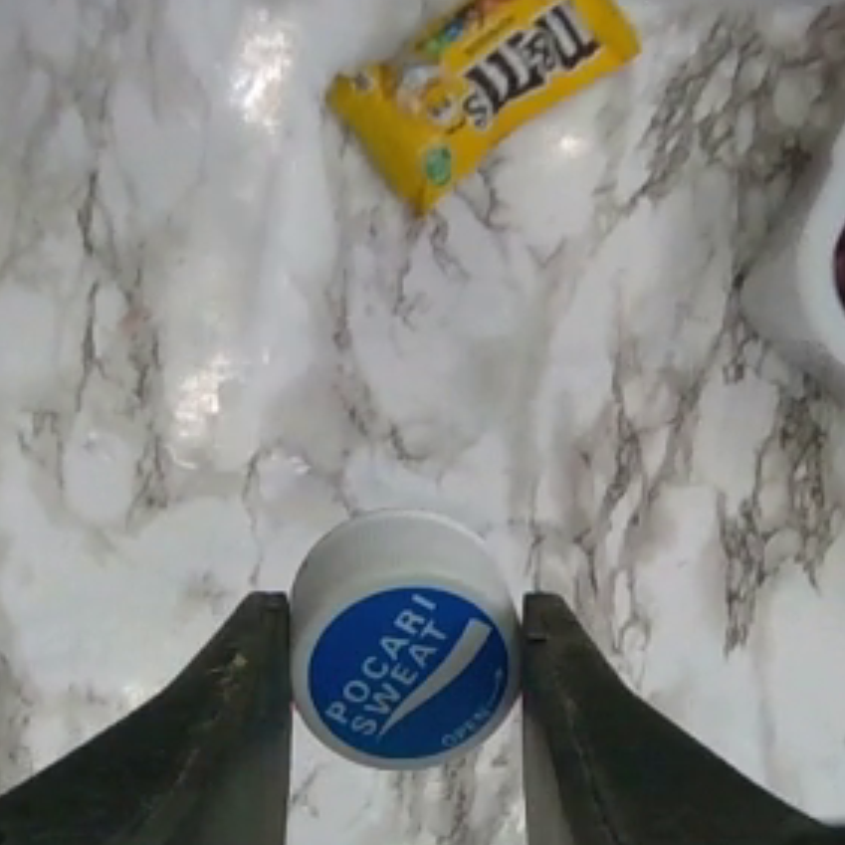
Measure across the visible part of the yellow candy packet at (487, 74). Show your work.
Physical size: about 5.1 cm
Edge pixels: (444, 16), (522, 122)
Size in the image = sqrt((522 - 444)^2 + (122 - 16)^2) = 132 px
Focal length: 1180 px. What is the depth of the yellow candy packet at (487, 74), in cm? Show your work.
Distance = focal length * physical size / size in the image = 1180 * 5.1 / 132 = 45.6 cm
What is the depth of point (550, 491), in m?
0.498
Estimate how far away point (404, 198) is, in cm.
46.9
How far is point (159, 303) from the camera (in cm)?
43.9
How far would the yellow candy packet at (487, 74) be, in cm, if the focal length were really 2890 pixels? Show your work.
Distance = focal length * physical size / size in the image = 2890 * 5.1 / 132 = 111.7 cm
